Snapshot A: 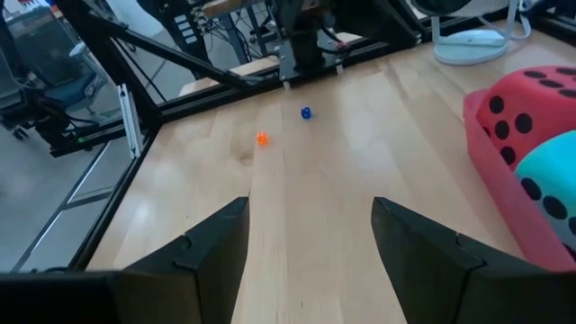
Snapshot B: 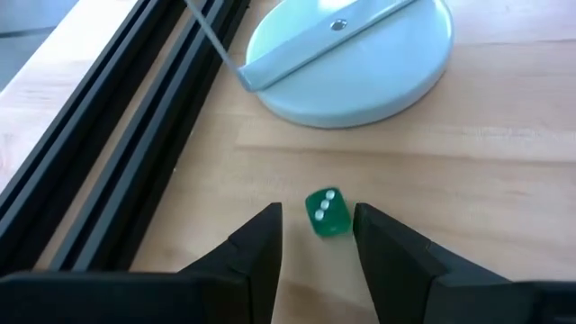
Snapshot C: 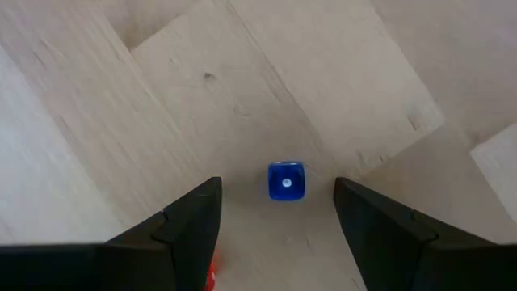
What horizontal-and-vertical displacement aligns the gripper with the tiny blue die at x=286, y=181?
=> 0.0 inches to the right / 0.3 inches up
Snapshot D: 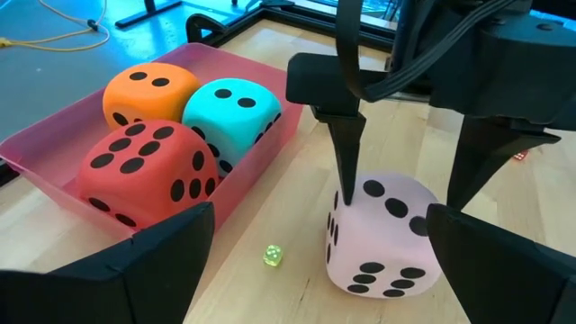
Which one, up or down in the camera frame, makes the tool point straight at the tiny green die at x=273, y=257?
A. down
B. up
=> A
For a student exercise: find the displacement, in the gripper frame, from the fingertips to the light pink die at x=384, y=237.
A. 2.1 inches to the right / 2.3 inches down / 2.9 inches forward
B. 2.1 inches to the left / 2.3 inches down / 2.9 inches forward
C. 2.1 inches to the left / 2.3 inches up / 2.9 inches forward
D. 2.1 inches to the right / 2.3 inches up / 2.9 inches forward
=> A
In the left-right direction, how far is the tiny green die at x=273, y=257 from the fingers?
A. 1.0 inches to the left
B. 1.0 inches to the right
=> A
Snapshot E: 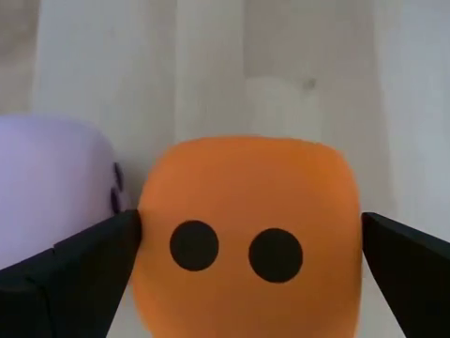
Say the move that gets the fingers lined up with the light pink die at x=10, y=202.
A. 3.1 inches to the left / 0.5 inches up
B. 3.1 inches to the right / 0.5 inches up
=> A
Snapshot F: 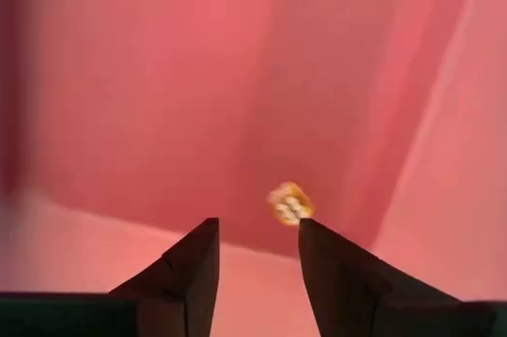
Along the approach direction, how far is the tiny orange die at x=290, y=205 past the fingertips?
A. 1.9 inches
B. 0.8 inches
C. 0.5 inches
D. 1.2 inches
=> A
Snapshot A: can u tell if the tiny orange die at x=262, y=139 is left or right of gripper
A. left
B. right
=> A
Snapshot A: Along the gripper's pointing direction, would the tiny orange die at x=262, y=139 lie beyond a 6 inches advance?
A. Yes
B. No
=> A
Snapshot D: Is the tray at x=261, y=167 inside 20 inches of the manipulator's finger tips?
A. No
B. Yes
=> B
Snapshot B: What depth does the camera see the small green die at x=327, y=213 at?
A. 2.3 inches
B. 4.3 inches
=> B
